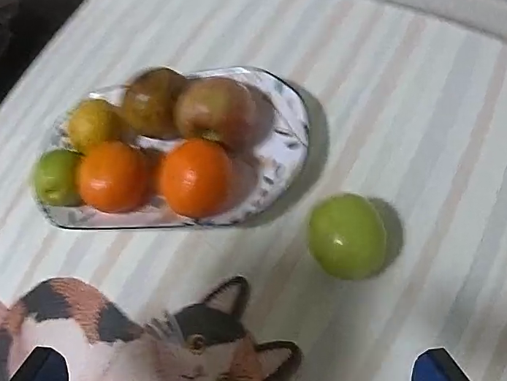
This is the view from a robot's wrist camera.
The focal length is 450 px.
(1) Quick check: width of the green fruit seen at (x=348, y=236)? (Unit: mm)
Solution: 55 mm
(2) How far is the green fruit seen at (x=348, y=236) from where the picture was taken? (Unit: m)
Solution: 0.301 m
